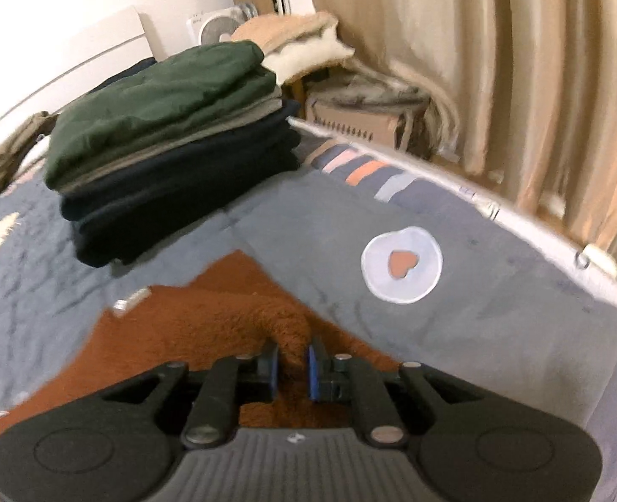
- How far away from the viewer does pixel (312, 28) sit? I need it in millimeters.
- The distance between the lens and pixel (312, 28) is 996 millimeters.
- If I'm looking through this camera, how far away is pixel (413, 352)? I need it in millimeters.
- From the viewpoint of this photo, pixel (413, 352) is 170 millimeters away.
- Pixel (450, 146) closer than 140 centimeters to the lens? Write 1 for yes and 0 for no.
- 1
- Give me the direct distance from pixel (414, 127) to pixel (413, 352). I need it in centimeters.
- As the crow flies, pixel (414, 127) to pixel (413, 352) is 91.8 centimeters.
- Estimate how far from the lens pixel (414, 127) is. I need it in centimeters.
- From where the picture was taken, pixel (414, 127) is about 91.7 centimeters away.
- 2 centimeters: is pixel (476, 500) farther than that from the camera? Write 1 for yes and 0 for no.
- 1
